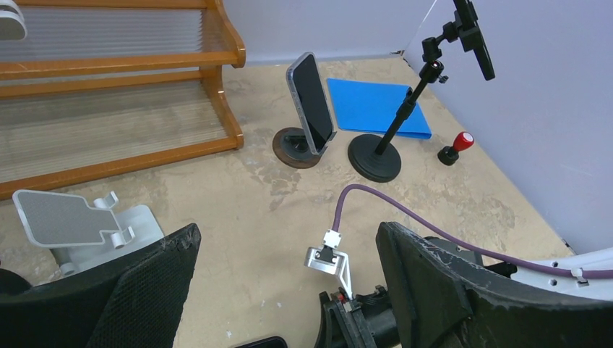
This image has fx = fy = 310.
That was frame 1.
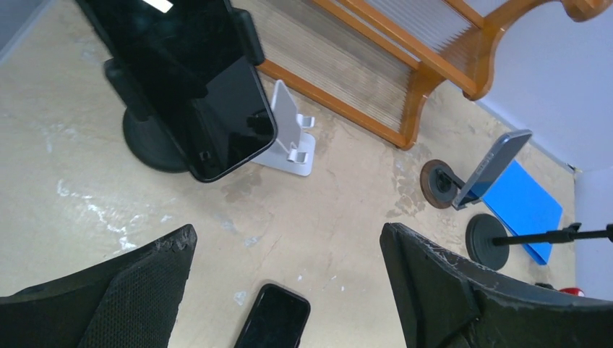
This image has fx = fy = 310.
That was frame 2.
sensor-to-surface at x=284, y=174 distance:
17.6 inches
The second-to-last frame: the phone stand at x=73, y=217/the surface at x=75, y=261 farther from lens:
The surface at x=75, y=261
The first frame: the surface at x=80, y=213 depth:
12.6 inches
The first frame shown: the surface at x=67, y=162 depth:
16.8 inches
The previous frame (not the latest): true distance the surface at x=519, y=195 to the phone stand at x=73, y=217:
32.4 inches
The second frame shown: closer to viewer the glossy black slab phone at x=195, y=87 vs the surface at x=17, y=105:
The glossy black slab phone at x=195, y=87
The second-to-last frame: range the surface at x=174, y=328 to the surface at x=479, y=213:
25.5 inches
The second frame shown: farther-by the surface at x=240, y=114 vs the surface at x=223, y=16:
1.4 inches
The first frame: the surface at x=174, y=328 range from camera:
4.6 inches
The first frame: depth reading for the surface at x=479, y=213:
24.8 inches
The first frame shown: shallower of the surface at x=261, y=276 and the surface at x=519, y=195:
The surface at x=261, y=276
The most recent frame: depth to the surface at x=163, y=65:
7.1 inches
